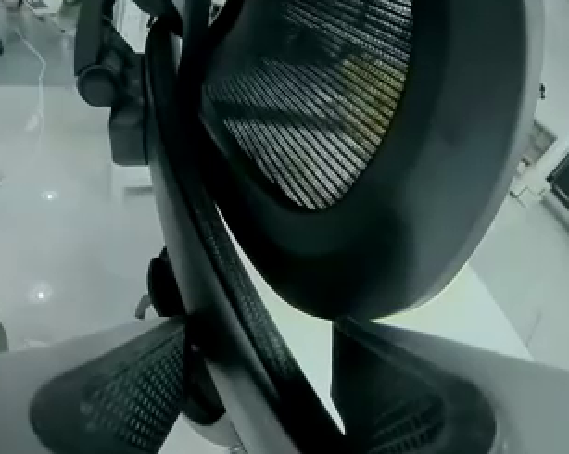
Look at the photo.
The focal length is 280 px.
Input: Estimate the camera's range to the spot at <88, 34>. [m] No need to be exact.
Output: Approximately 0.19 metres.
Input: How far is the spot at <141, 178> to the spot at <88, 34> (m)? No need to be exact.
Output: 1.23 metres
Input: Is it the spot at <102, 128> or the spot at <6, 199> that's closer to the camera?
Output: The closer one is the spot at <6, 199>.
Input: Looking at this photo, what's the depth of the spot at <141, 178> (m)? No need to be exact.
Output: The camera is 1.30 metres from the spot at <141, 178>.
